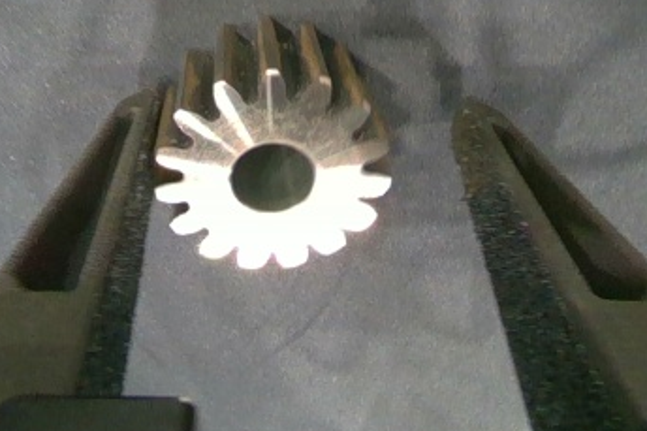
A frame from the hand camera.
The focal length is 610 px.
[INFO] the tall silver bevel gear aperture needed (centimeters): 4.3
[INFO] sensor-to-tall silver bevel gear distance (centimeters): 11.4
